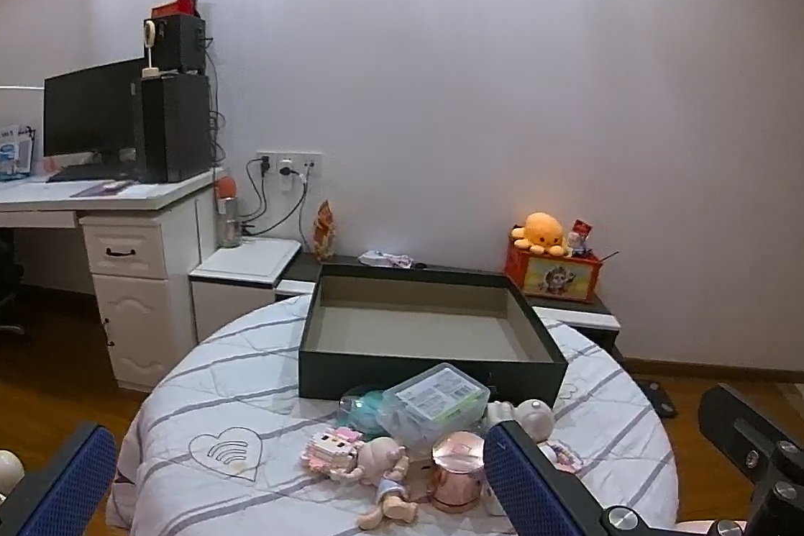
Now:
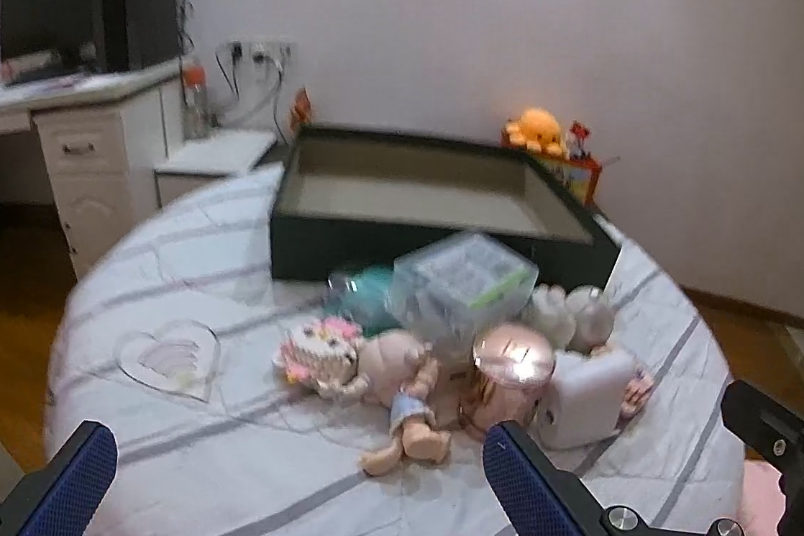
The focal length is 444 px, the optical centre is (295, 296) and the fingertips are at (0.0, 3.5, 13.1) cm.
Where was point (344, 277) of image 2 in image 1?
[351, 398]
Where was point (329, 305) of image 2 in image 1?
[340, 418]
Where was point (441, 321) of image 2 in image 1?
[414, 430]
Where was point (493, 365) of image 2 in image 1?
[445, 460]
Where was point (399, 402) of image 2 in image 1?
[382, 483]
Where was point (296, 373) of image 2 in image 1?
[316, 464]
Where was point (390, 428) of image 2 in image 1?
[376, 500]
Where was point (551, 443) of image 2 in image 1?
[491, 510]
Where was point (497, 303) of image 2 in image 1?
[455, 417]
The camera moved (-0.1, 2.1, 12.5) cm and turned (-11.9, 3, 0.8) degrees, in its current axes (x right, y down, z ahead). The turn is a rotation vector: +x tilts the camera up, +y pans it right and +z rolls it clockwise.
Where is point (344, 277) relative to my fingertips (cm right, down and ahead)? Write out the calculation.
Match in image 1: (351, 398)
Lens distortion: too large to triangulate
Depth ≈ 29.6 cm
Right of the camera = (x - centre x) × depth / focal length = (344 - 295) × 29.6 / 444 = 3.3 cm
Down from the camera = (y - centre y) × depth / focal length = (277 - 296) × 29.6 / 444 = -1.3 cm
From the fingertips = (right, down, depth) - fingertips = (3.3, -1.3, 29.6) - (0.0, 3.5, 13.1) = (3.3, -4.8, 16.5) cm
Between the fingers? no
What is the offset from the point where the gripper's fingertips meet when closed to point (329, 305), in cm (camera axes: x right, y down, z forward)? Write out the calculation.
Match in image 1: (340, 418)
Lens distortion: too large to triangulate
Depth ≈ 29.0 cm
Right of the camera = (x - centre x) × depth / focal length = (329 - 295) × 29.0 / 444 = 2.2 cm
Down from the camera = (y - centre y) × depth / focal length = (305 - 296) × 29.0 / 444 = 0.6 cm
From the fingertips = (right, down, depth) - fingertips = (2.2, 0.6, 29.0) - (0.0, 3.5, 13.1) = (2.2, -2.9, 15.9) cm
Between the fingers? no
